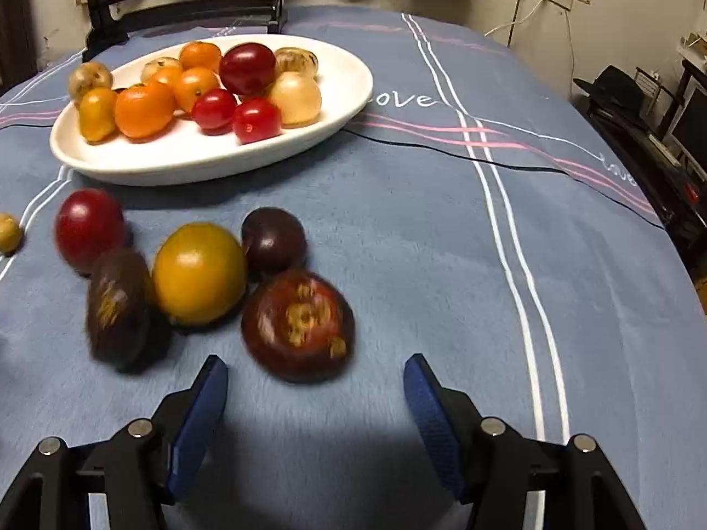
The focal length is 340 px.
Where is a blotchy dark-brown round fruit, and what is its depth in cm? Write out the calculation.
Position in the image: (296, 326)
Edges: (253, 293), (347, 362)
Apparent span = sqrt((347 - 253)**2 + (362 - 293)**2) = 117 px
Physical span ~ 4.1 cm
Distance from the camera = focal length * physical span / apparent span = 340 * 4.1 / 117 = 11.9 cm
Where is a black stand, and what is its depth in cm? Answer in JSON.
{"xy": [107, 32], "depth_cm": 40.8}
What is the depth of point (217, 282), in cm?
11.5
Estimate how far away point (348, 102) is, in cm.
21.0
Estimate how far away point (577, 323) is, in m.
0.135
